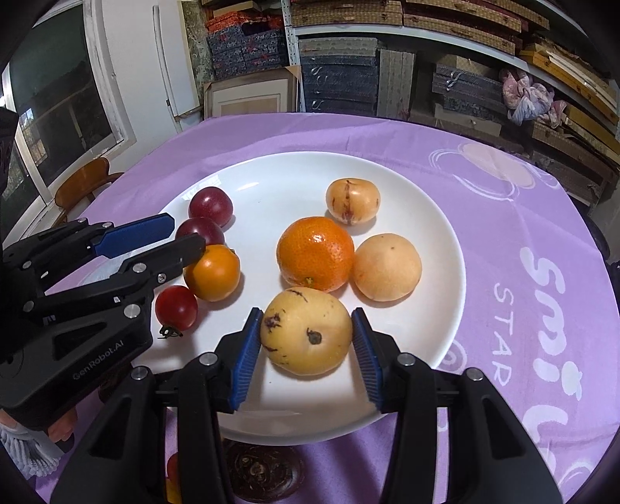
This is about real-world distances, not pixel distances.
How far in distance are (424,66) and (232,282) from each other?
1296mm

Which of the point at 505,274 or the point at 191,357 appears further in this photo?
the point at 505,274

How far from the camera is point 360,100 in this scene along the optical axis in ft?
3.29

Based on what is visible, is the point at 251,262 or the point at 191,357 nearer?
the point at 191,357

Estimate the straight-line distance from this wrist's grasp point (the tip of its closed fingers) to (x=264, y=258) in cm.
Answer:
7.7

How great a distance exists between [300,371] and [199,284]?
0.08 m

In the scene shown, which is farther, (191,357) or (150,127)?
(150,127)

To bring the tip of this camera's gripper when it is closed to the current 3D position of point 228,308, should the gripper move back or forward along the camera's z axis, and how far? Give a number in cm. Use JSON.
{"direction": "forward", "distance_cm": 3.1}

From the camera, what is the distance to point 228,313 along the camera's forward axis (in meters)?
0.16

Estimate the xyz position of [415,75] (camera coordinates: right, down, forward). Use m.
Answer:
(0.532, -0.871, 0.817)

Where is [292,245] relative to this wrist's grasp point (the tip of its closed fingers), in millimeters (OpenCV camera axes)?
(-9, -42, 7)

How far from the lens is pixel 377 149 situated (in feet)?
1.05

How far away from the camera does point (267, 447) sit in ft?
0.32

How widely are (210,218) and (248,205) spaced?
53 millimetres

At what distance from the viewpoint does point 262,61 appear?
1.02m

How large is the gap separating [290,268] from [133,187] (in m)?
0.39

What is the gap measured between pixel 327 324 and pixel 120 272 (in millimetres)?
101

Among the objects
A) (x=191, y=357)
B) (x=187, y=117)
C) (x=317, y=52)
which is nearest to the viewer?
(x=191, y=357)

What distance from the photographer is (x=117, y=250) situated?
114mm

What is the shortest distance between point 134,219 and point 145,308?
26.5 centimetres

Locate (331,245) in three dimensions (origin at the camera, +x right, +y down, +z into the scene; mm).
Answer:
(15, -5, 134)

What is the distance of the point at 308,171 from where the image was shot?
24.3 centimetres

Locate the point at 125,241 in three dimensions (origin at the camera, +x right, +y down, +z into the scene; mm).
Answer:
(-112, -8, 117)

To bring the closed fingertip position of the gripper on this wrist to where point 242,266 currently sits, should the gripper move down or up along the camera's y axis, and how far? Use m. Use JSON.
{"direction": "up", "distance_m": 0.027}

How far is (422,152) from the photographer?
1.028 ft

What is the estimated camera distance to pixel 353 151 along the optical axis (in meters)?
0.32

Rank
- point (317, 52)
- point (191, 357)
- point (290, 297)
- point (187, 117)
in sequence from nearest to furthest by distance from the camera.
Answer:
point (290, 297)
point (191, 357)
point (317, 52)
point (187, 117)
